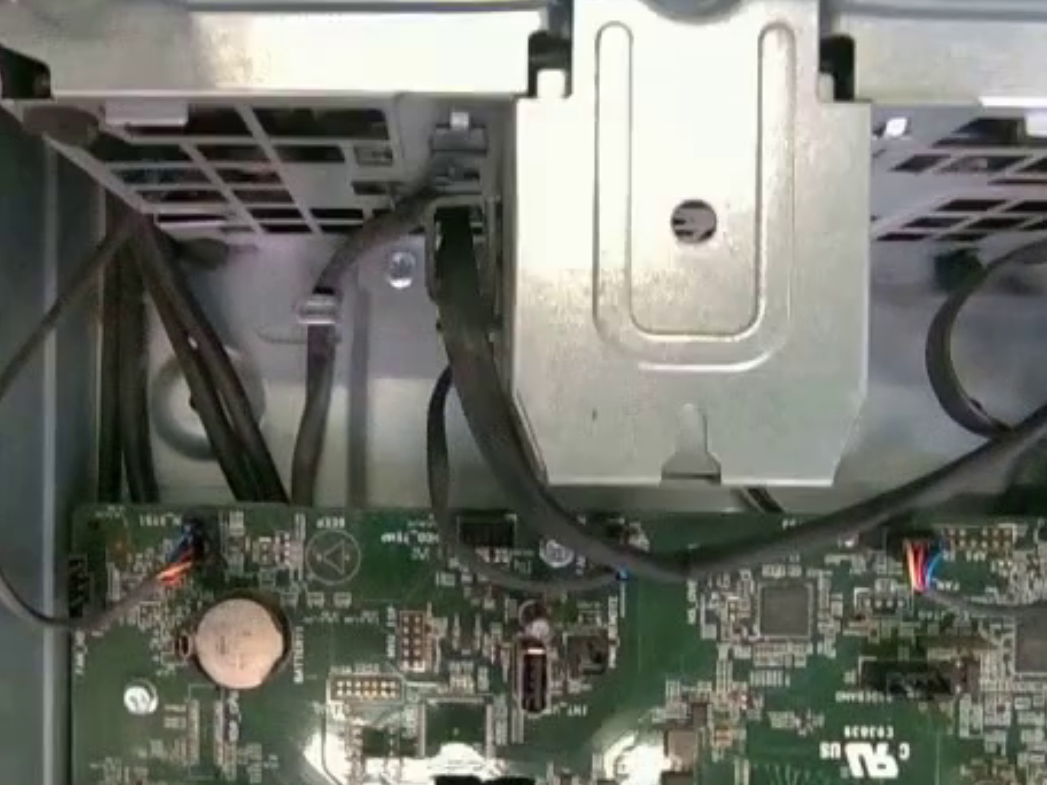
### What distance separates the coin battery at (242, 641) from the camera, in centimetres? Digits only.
20.1

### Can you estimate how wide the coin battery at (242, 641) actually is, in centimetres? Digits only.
2.0

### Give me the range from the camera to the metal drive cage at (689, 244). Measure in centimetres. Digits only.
12.3

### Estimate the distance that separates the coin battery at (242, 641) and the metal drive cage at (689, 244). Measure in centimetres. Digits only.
12.9

